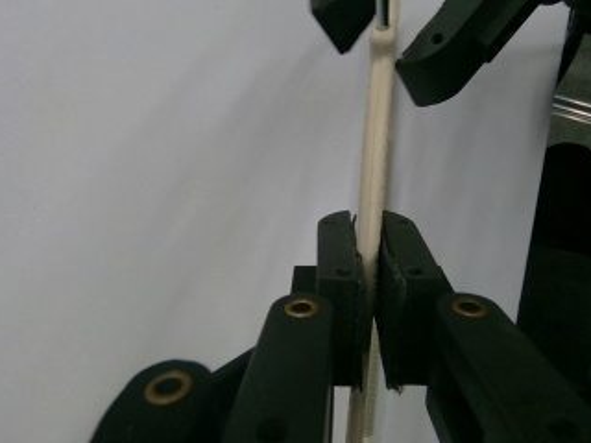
> Tell me how far into the scene the point at x=89, y=275 sits, measured from the camera. I need it in centimeters.
21.9
> Tell me how far into the scene the point at x=37, y=178 sits, measured from the camera. I need it in centimeters.
25.5
> Tell me how far into the scene the point at x=106, y=61 sits, measured from the camera. I need it in centimeters.
30.9
> Tell me how far into the scene the point at x=32, y=307 sits, measured from the camera. I need it in centimeters.
21.2
> Tell me how far into the scene the point at x=503, y=54 sits, measured from the camera. I need it in centimeters.
29.4
> Tell me how far into the scene the point at x=499, y=137 sits, measured from the camera. I need it in centimeters.
25.2
